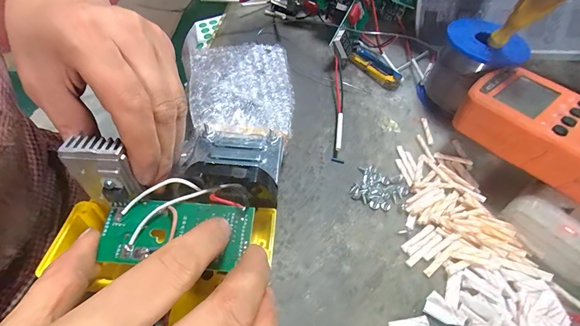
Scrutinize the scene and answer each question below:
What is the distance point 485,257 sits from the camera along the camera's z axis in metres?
0.19

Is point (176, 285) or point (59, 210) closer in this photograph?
point (176, 285)

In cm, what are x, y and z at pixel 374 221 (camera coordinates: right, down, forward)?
(5.9, 4.1, 21.0)

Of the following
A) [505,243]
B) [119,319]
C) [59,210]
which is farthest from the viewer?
[59,210]

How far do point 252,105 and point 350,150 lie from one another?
0.286ft

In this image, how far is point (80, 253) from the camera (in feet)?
0.46

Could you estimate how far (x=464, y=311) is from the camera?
175mm

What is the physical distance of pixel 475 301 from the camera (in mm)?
177

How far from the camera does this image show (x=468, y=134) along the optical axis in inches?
8.98

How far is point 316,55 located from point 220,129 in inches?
6.54

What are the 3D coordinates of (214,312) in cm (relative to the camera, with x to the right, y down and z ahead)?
(-2.5, 5.1, 10.2)

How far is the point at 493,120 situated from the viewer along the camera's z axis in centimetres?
20.7

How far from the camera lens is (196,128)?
21.6 cm

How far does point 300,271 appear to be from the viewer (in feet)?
0.61

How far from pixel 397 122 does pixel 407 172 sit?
5.8cm

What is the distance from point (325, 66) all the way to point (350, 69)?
27 millimetres

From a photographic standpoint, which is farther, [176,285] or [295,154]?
[295,154]

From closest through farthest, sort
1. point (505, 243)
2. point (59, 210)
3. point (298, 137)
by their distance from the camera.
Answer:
point (505, 243) < point (298, 137) < point (59, 210)

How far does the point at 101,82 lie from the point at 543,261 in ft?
0.92

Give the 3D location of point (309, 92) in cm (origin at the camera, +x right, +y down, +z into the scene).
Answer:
(1.9, -6.8, 29.0)

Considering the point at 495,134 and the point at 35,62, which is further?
the point at 495,134

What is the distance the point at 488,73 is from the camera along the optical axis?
0.23 meters

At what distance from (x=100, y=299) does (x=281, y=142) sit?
137 millimetres
